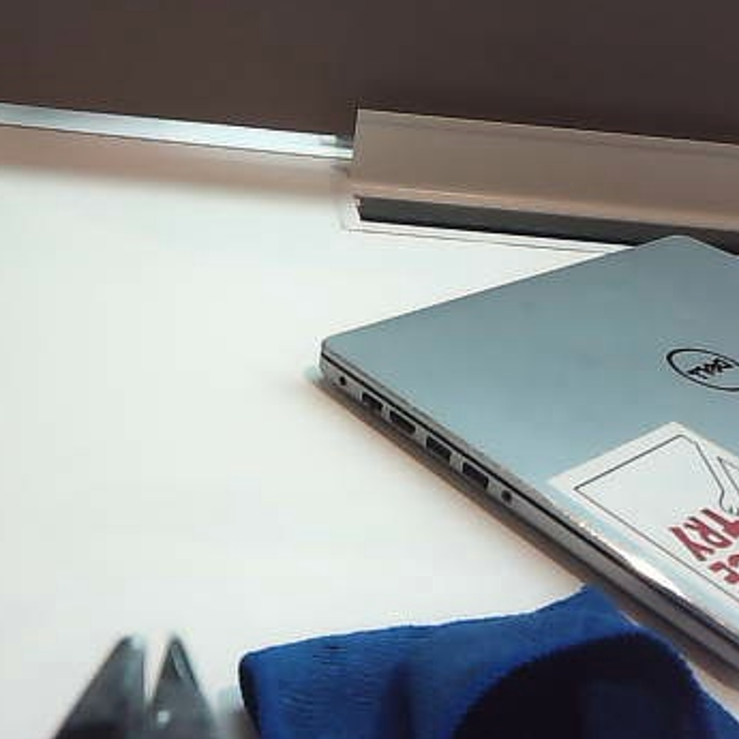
end effector lateral offset to the blue rag at column 517, row 714 (mm; use signs: + is left)	-80
vertical aim offset for the blue rag at column 517, row 714, gripper frame (mm; use signs: + is up)	-146
gripper approach distance the blue rag at column 517, row 714 (mm)	108
